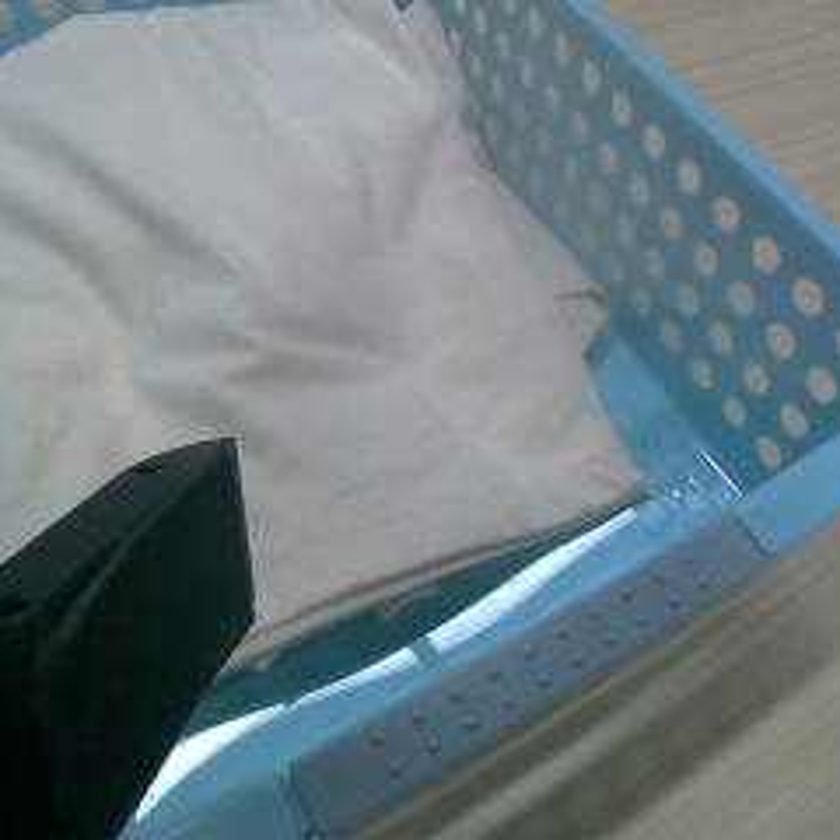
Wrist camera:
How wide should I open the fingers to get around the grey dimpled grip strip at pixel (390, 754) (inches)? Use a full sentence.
The width of the grey dimpled grip strip at pixel (390, 754) is 0.4 in.

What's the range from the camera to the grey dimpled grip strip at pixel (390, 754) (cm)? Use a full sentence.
The z-distance from the camera to the grey dimpled grip strip at pixel (390, 754) is 10.3 cm.

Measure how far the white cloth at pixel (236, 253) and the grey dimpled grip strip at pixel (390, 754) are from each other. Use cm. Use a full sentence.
The 3D distance between the white cloth at pixel (236, 253) and the grey dimpled grip strip at pixel (390, 754) comes to 14.9 cm.

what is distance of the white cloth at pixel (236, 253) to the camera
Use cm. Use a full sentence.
The range from the camera to the white cloth at pixel (236, 253) is 20.6 cm.

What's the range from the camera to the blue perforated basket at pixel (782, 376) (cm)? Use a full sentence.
The estimated depth of the blue perforated basket at pixel (782, 376) from the camera is 19.2 cm.

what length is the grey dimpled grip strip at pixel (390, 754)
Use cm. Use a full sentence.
From one end to the other, the grey dimpled grip strip at pixel (390, 754) is roughly 7.8 cm.

